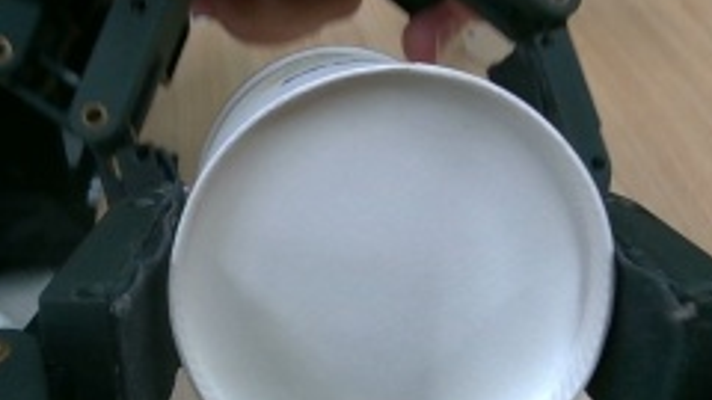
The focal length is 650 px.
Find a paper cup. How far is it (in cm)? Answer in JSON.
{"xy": [393, 274], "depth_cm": 8.4}
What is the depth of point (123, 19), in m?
0.129
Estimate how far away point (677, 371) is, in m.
0.072
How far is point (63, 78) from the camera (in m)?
0.134
